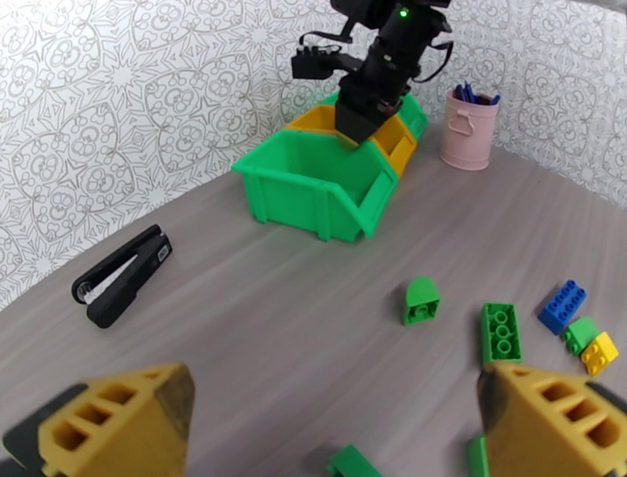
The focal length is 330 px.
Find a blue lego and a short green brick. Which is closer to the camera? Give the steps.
Blue lego: pixel (558, 311), depth: about 25.8 cm
Short green brick: pixel (421, 296), depth: about 28.4 cm
Comparison: 25.8 < 28.4
Answer: blue lego
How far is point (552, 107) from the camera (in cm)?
50.1
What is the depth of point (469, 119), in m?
0.446
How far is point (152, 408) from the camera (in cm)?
6.5
